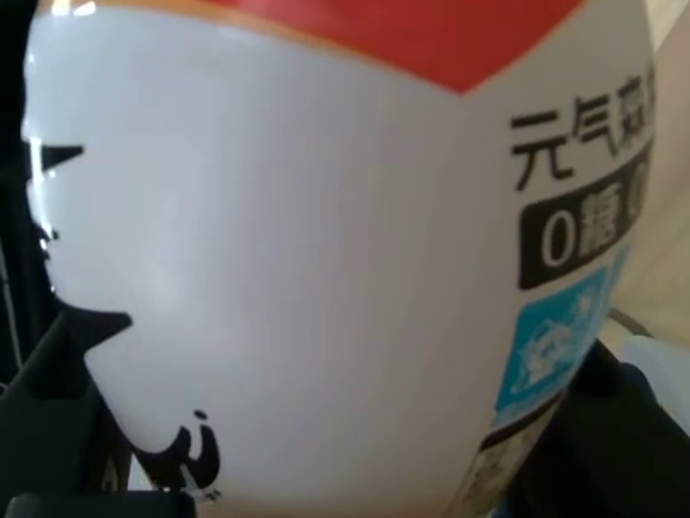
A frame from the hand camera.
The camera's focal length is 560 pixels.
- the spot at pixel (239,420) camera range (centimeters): 6.4
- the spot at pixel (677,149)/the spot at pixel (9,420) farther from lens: spot at pixel (677,149)
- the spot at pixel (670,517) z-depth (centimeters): 7.1
